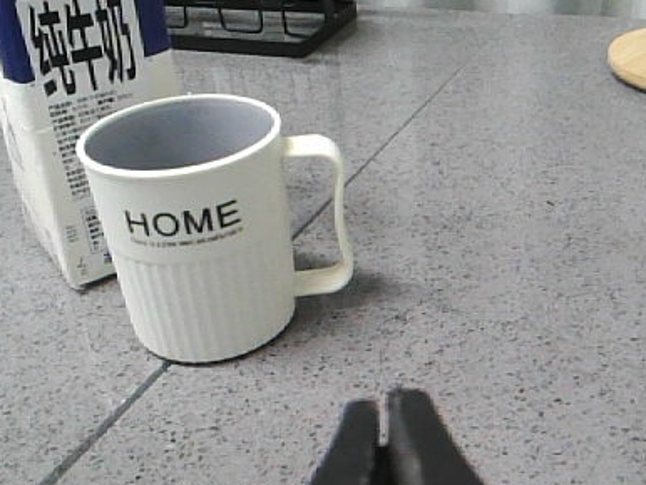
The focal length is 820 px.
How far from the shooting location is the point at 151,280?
345mm

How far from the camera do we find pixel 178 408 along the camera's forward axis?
1.129ft

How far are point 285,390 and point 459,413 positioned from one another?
73 mm

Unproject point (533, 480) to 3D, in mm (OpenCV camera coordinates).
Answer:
(75, 85, 292)

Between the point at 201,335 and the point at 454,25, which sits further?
the point at 454,25

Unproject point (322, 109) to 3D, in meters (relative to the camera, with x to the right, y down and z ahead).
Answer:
(0.000, -0.098, 0.606)

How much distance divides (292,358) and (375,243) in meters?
0.100

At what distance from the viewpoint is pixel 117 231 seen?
13.33 inches

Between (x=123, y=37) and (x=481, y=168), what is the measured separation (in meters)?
0.229

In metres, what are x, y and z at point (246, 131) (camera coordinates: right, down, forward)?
(-0.034, -0.050, 0.372)

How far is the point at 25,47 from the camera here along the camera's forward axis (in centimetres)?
36.3

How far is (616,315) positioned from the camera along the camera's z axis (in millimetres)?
368

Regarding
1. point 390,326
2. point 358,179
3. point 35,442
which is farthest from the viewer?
point 358,179

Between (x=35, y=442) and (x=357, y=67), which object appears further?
(x=357, y=67)

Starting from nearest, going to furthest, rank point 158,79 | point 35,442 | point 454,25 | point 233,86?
point 35,442 < point 158,79 < point 233,86 < point 454,25

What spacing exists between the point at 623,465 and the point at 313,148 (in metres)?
0.174

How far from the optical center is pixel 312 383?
0.349m

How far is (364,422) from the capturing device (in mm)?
103

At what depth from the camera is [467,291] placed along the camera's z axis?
0.394 m

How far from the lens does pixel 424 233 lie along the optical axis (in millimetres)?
444

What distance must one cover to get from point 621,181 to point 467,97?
16.2cm

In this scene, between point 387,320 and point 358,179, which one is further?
point 358,179

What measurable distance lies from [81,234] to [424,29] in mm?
440
